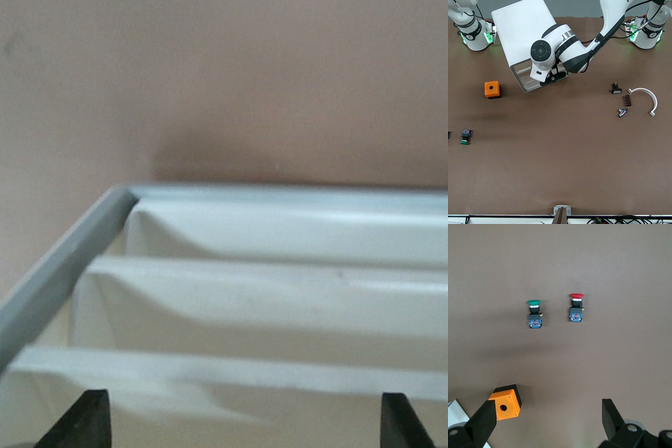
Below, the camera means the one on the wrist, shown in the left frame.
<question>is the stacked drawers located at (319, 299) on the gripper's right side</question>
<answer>yes</answer>
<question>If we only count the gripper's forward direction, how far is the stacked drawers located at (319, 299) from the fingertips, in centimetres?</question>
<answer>6.5 centimetres</answer>
